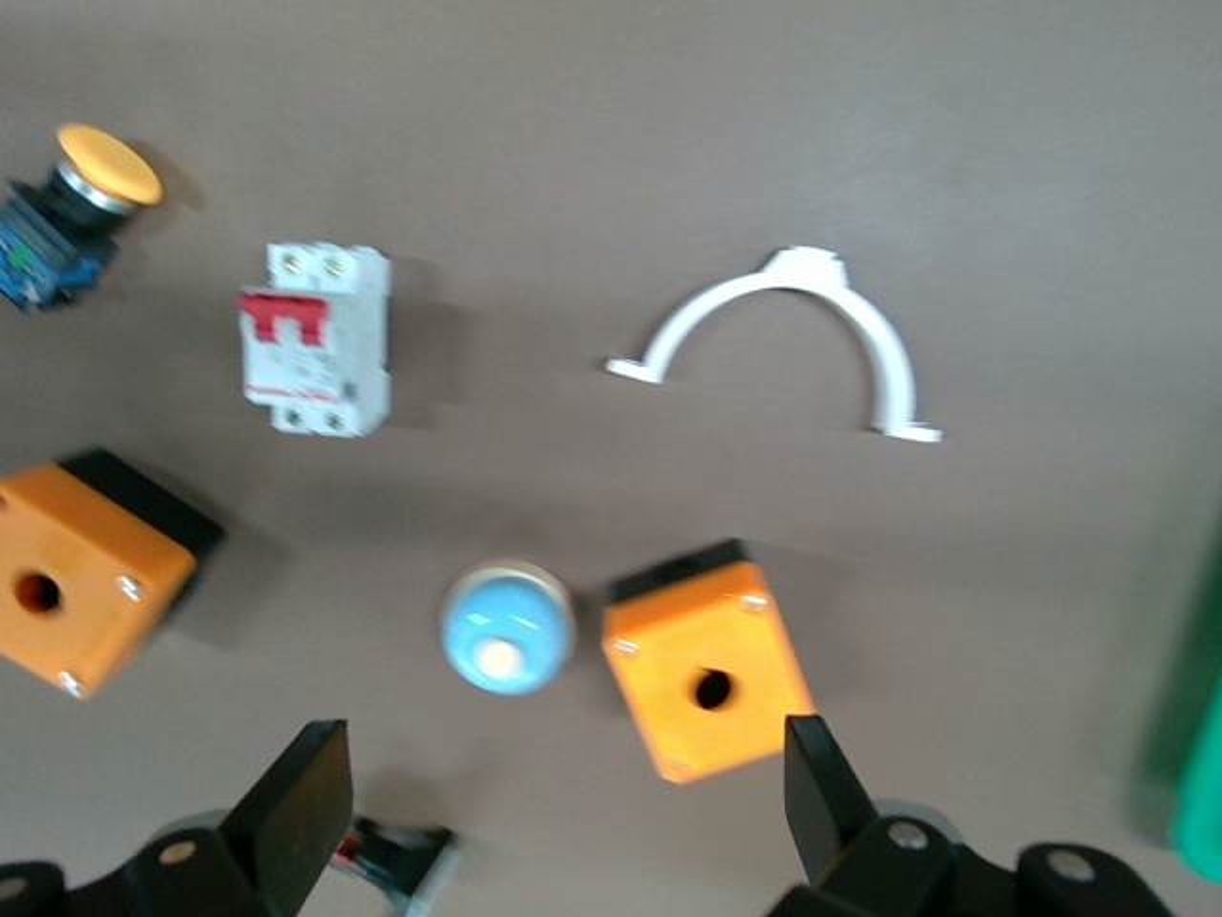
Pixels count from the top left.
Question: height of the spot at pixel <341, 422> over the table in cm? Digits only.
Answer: 4.4

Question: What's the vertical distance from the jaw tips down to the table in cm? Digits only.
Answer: 20.7

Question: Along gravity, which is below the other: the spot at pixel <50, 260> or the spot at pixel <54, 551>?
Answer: spot at pixel <50, 260>

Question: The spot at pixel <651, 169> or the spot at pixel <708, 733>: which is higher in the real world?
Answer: spot at pixel <708, 733>

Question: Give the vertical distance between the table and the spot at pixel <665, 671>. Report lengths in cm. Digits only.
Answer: 6.3

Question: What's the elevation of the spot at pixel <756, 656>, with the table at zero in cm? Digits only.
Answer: 6.3

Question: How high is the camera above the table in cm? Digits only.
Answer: 34.9

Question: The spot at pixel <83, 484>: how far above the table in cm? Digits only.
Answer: 3.3

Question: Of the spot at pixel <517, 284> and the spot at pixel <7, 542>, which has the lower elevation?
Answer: spot at pixel <517, 284>

